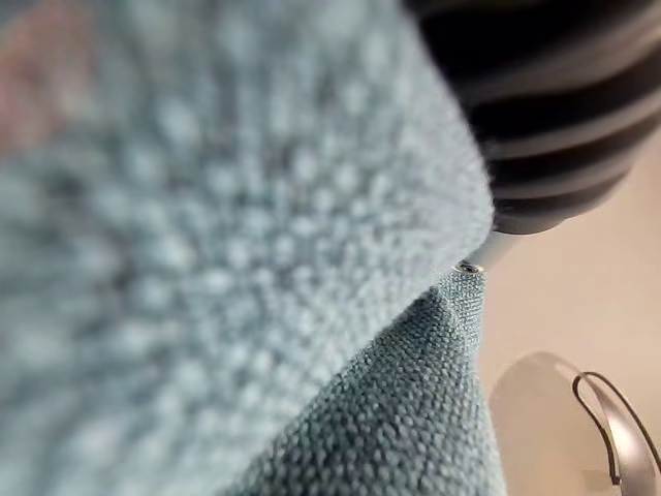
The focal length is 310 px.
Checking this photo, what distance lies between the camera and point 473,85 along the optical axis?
0.197 feet

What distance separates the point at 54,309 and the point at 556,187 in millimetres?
94

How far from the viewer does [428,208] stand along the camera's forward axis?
0.219 feet

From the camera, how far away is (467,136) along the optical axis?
0.204 ft

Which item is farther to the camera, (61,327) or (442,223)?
(442,223)

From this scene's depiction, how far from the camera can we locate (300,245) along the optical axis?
53 millimetres

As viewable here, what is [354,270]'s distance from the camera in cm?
6.0

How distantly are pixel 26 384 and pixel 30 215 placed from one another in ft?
0.078

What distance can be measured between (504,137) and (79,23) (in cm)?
7.4

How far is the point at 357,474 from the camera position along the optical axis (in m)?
0.049

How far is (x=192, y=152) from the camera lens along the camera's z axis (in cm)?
4.7

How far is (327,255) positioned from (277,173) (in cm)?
1.7

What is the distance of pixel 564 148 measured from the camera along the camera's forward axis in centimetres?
6.3

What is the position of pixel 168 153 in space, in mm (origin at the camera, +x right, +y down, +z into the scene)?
(-25, -16, 47)

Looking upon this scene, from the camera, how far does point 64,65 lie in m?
0.045

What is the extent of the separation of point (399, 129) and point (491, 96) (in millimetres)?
19

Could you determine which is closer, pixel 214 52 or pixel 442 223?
pixel 214 52

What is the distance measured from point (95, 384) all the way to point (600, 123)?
0.309 ft

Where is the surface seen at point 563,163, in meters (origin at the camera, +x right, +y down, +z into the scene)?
(0.046, -0.019, 0.064)

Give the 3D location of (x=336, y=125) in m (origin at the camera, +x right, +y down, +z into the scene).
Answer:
(-0.001, -0.022, 0.052)
